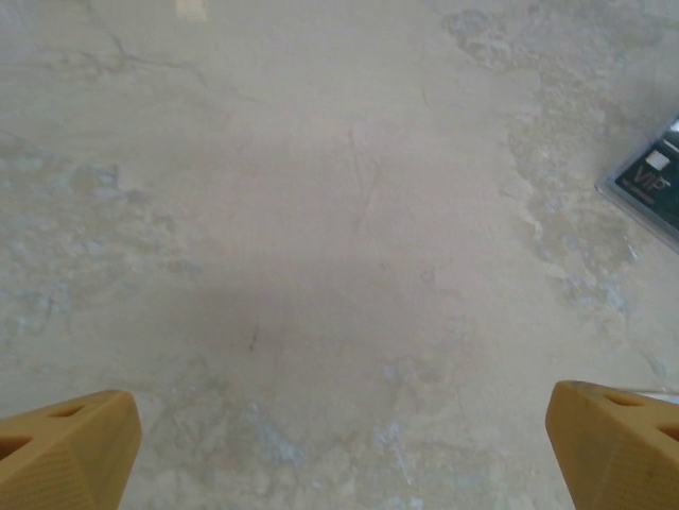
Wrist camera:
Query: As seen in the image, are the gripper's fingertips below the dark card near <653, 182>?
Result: Yes.
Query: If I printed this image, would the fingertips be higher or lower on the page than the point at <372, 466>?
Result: In the image, the fingertips appear higher than the point at <372, 466>.
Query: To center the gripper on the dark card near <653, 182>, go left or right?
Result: Right, judging by the image.
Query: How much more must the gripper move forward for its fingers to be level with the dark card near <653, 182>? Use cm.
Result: 21.0 centimeters in the pointing direction.
